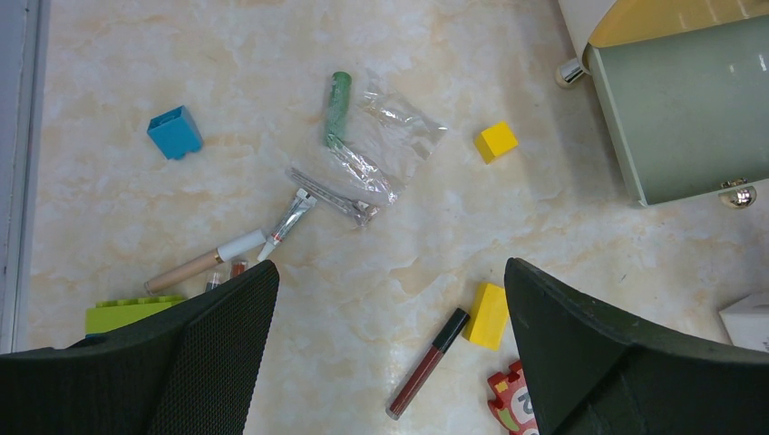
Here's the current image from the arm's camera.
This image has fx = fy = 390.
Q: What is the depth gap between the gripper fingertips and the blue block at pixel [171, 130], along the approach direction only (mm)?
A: 183 mm
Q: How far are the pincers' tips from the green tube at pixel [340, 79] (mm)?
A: 251 mm
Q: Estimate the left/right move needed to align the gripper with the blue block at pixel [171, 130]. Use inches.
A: 7 in to the left
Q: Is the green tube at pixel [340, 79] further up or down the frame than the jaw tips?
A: up
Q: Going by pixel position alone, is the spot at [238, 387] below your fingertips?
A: yes
